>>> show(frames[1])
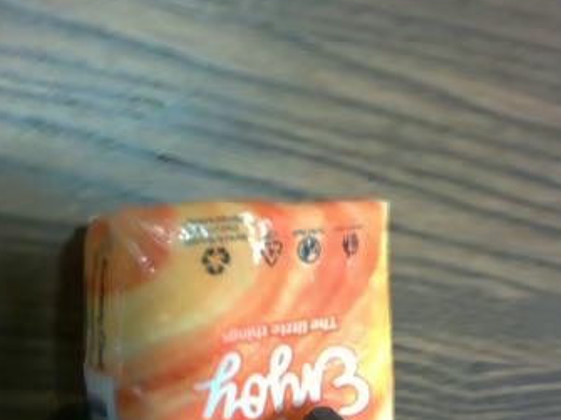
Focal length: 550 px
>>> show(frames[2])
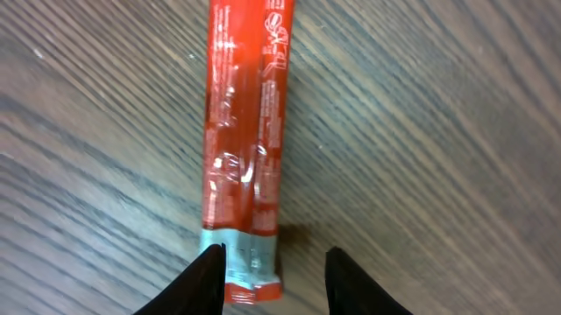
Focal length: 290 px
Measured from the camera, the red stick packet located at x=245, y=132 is 10.5 cm away.
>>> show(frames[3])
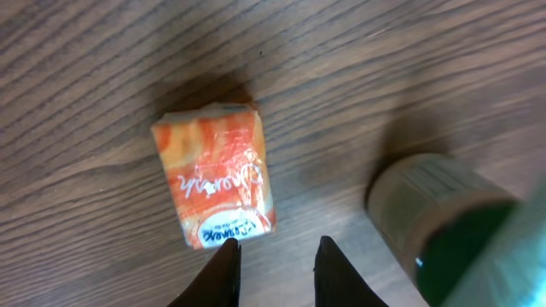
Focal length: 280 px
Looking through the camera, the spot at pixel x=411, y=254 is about 13.4 cm away.
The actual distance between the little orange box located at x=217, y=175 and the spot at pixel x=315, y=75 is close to 7.5 cm.
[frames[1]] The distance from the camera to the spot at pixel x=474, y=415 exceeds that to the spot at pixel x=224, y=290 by 6.0 cm.
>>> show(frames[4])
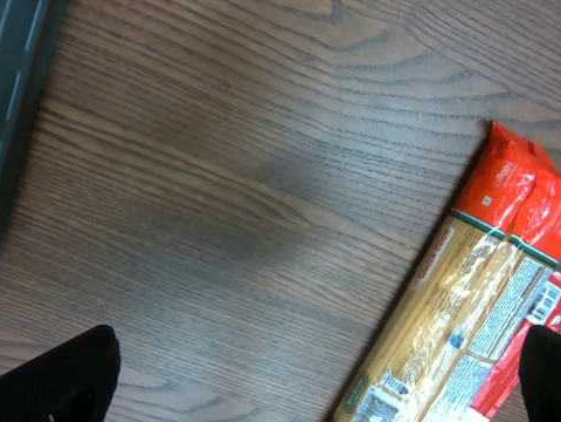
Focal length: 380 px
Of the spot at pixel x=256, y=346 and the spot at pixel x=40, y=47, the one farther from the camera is the spot at pixel x=256, y=346.
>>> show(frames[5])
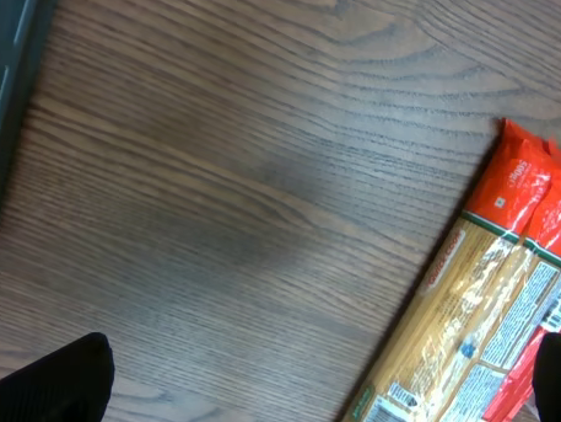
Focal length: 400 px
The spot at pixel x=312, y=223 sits 26.6 cm from the camera.
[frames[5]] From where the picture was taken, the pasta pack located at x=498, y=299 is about 24.0 cm away.
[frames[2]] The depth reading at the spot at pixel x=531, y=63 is 10.9 cm.
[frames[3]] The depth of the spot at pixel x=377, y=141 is 17.1 cm.
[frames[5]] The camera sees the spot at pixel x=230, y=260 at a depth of 27.1 cm.
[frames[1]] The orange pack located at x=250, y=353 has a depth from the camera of 8.6 cm.
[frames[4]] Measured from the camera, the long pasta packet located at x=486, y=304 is 24.2 cm away.
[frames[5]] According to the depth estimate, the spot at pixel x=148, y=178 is 26.0 cm from the camera.
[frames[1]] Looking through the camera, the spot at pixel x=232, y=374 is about 8.5 cm away.
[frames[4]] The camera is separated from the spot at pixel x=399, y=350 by 25.8 cm.
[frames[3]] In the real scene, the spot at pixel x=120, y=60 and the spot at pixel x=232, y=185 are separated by 8.5 cm, point to point.
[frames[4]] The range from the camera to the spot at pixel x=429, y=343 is 25.1 cm.
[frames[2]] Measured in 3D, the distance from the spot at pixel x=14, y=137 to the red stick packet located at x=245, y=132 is 9.0 cm.
